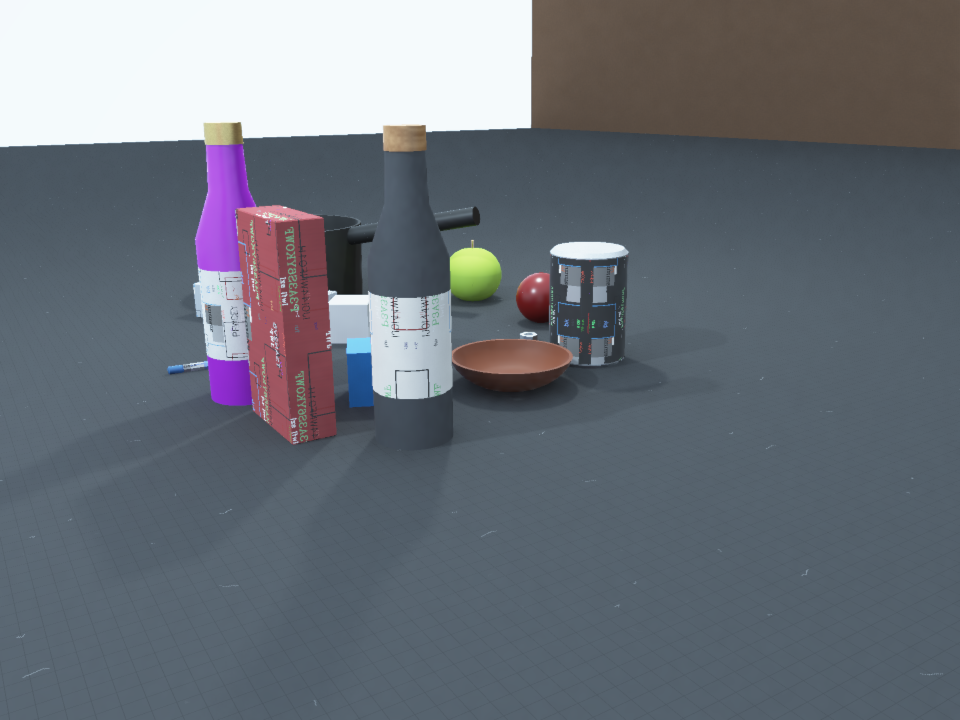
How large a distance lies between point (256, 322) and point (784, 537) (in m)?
0.413

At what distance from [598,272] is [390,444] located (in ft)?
0.895

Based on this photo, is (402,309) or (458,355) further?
(458,355)

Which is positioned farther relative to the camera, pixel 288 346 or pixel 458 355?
pixel 458 355

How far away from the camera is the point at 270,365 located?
67.7cm

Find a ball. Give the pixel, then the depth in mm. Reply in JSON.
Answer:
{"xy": [534, 297], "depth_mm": 974}

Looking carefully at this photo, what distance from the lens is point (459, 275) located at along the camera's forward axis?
42.44 inches

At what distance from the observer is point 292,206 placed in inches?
80.95

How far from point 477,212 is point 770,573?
0.634m

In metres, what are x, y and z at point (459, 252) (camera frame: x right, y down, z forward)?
(-0.025, -0.133, 1.094)

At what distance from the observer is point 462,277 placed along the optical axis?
107.7 cm

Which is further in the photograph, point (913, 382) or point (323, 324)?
point (913, 382)

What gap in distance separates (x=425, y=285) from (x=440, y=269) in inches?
0.65

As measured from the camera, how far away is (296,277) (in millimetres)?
633

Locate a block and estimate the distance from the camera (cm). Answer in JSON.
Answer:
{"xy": [349, 318], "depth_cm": 92.0}

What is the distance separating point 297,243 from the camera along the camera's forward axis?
62.7 cm

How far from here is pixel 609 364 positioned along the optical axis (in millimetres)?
841

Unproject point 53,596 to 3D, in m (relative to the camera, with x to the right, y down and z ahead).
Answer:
(-0.225, 0.125, 0.467)

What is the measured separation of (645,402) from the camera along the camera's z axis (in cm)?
74.8
